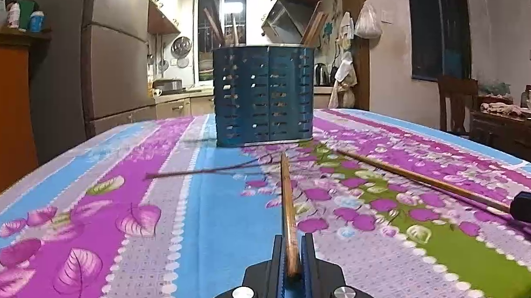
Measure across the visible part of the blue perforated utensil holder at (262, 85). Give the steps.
Actual span ≈ 14.0 cm
Edges: (214, 96), (312, 95)
Span in the image = √((312 − 214)² + (96 − 95)²) = 98 px
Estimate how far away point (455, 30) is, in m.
1.742
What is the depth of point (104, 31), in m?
0.701
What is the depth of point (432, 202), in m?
0.193
